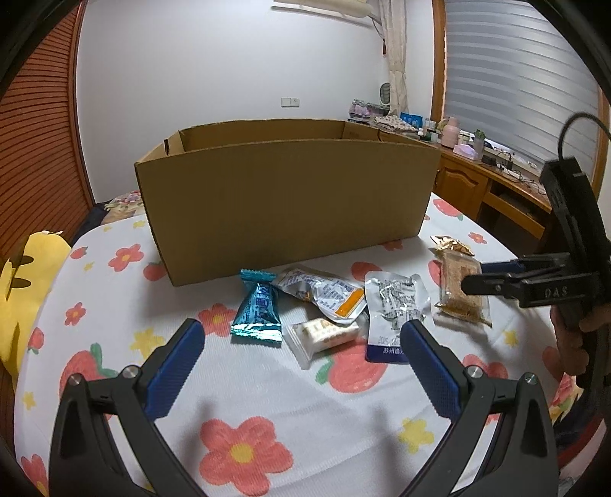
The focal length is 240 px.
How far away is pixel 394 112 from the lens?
5.656ft

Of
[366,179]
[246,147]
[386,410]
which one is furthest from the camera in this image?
[366,179]

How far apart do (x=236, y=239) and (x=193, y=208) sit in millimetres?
48

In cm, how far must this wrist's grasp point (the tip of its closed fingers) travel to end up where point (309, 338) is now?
3.3

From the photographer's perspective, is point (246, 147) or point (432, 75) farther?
point (432, 75)

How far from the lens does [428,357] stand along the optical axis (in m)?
0.078

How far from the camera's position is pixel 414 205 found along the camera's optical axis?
25.5cm

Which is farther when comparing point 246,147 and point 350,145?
point 350,145

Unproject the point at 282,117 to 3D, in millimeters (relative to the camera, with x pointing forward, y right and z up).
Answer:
(1850, -197, 1228)

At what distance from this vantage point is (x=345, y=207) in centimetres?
21.8

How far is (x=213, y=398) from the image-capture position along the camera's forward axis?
0.123 metres

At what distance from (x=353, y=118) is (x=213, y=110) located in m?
1.314

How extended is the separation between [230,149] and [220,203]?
0.143ft

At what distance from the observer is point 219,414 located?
0.114m

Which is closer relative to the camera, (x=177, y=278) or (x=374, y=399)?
(x=374, y=399)

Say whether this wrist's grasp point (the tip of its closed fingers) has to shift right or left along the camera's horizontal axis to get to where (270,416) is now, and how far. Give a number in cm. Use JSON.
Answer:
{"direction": "left", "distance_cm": 2.0}

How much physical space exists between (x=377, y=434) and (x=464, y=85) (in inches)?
85.21

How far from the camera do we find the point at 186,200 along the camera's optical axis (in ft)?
0.519

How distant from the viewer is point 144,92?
121.4 centimetres

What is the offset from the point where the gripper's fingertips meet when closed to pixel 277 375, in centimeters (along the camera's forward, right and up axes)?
(1.2, -1.8, -4.7)

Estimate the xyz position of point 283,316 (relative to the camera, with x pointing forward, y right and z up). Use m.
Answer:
(0.184, -0.016, -0.051)

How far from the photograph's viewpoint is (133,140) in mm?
1403

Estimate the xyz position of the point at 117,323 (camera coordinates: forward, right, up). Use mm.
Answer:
(156, -169, -63)

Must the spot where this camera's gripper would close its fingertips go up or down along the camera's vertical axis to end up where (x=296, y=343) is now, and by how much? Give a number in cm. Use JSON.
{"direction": "down", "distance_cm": 3.0}

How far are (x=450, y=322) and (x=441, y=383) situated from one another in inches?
5.56

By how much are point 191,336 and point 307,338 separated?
0.278ft

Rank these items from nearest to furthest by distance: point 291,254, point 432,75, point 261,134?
1. point 291,254
2. point 261,134
3. point 432,75
